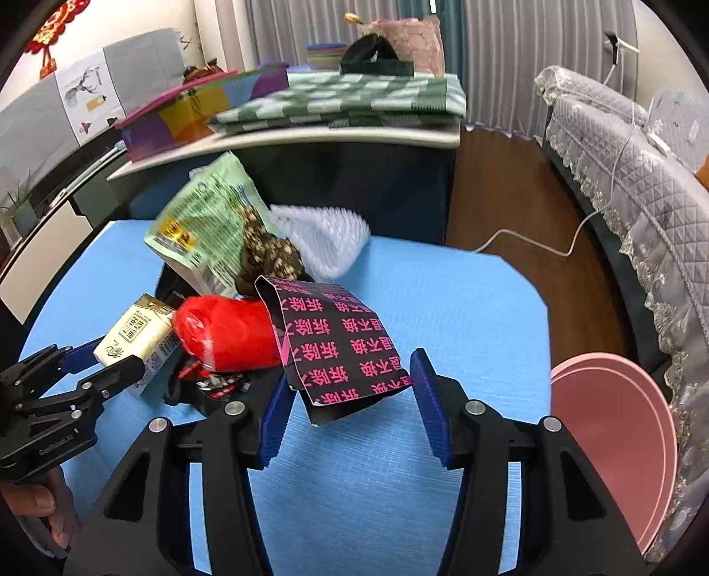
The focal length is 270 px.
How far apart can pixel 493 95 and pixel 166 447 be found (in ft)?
6.920

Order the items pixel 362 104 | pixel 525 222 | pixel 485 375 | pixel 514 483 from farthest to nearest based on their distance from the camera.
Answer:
1. pixel 525 222
2. pixel 362 104
3. pixel 485 375
4. pixel 514 483

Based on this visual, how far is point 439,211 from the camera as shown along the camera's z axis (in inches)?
8.20

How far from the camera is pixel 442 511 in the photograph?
0.103m

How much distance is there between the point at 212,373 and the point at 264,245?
0.091 m

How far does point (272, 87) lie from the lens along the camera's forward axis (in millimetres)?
339

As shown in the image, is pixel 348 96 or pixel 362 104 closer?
pixel 362 104

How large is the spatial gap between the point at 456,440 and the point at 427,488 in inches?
3.17

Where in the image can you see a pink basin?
(616, 443)

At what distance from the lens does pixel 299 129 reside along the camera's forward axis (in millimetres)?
205

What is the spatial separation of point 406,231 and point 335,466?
0.191 metres

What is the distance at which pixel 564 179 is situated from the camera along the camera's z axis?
846mm

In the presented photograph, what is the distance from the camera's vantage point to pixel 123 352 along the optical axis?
0.132 metres

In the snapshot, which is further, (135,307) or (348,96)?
(348,96)

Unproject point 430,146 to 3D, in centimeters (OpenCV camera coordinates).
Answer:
(5.4, -10.3, 16.9)

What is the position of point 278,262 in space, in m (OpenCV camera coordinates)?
(-0.048, -0.018, 0.167)

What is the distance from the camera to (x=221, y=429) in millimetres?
63

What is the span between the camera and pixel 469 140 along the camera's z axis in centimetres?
131.6
